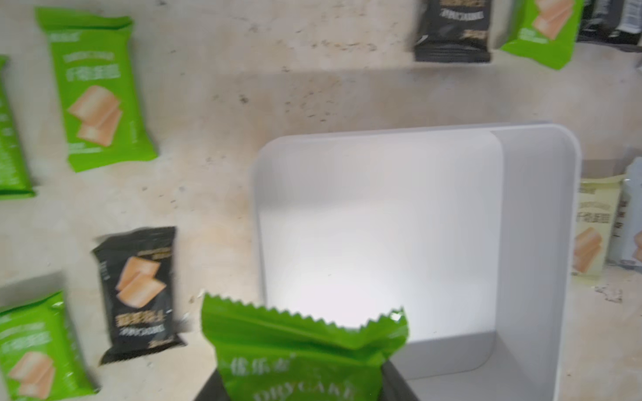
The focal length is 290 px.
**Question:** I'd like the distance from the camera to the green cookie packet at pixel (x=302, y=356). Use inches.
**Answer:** 2.9 in

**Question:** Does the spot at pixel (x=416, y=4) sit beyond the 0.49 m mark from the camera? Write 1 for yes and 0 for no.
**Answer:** 0

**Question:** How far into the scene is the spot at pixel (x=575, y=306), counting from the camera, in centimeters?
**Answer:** 27.5 cm

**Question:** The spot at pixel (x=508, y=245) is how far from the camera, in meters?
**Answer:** 0.236 m

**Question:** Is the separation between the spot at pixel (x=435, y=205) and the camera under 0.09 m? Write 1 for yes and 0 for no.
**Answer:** 0

